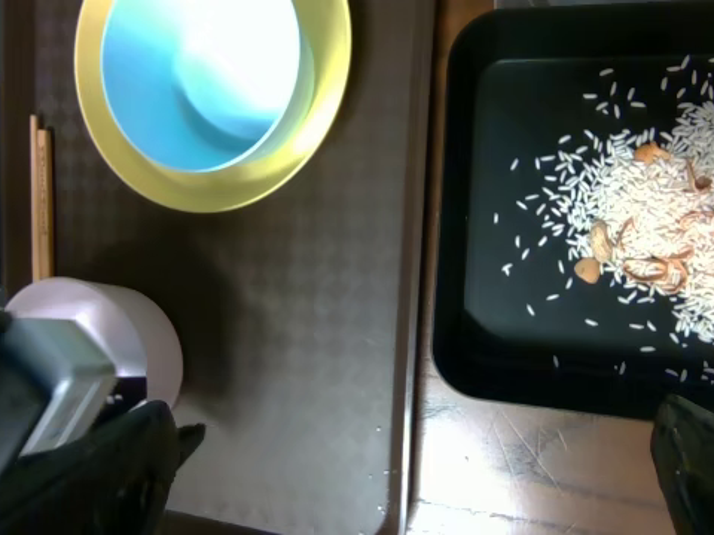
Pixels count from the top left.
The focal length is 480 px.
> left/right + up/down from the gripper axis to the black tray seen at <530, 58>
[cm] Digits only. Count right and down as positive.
(6.6, -6.5)
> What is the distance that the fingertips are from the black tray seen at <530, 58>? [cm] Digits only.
22.7
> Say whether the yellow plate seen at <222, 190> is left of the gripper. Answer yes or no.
yes
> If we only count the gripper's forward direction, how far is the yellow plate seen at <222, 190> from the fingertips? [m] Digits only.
0.216
